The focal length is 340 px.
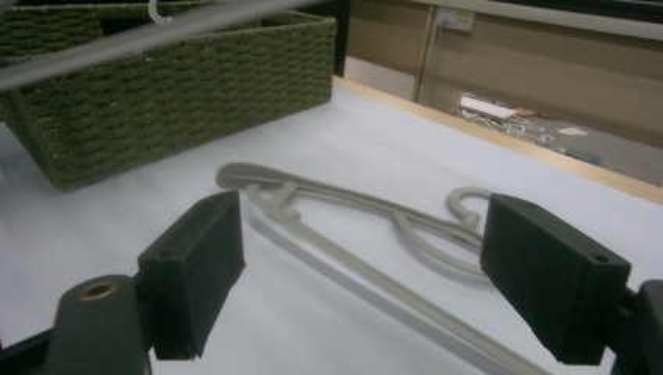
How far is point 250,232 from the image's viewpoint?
28.8cm

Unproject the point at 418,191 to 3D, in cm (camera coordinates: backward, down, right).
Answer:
(-35.1, 0.3, 9.1)

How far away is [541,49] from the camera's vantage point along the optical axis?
140.0 cm

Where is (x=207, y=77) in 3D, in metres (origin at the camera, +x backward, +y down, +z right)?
(-0.372, -0.123, -0.135)

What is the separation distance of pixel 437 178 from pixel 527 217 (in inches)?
11.76

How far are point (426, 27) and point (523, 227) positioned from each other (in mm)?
1816

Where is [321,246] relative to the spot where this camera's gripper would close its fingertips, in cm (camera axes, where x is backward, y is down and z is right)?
(-15.5, 3.7, -1.6)

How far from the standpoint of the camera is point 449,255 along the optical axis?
26.0cm

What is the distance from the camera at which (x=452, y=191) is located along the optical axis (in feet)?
1.139

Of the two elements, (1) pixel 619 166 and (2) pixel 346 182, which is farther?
(1) pixel 619 166

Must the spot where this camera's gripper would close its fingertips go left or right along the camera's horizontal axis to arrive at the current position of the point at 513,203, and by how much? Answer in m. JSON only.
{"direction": "right", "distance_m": 0.041}

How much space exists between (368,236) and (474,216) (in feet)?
0.325

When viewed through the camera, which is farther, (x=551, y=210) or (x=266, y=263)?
(x=551, y=210)

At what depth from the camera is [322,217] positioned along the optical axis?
0.309 metres

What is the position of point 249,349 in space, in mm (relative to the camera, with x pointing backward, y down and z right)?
(-205, 97, -49)

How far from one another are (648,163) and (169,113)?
7.848 ft

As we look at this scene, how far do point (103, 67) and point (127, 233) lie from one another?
0.487 feet

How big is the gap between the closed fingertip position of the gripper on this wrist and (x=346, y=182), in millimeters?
246

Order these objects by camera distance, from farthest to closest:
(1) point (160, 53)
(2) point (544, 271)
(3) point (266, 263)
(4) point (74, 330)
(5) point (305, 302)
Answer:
(1) point (160, 53)
(3) point (266, 263)
(5) point (305, 302)
(2) point (544, 271)
(4) point (74, 330)

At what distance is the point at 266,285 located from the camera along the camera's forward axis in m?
0.245

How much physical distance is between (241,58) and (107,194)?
0.672 feet

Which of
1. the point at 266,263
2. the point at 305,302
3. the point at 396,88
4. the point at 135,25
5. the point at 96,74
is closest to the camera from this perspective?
the point at 305,302

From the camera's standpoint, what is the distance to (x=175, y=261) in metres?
0.064

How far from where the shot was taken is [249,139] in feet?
1.387

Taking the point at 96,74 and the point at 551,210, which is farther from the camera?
the point at 551,210

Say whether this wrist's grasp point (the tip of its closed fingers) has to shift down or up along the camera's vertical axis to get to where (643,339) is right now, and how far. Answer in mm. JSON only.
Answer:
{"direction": "down", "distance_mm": 18}

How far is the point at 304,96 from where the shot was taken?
49.5 cm
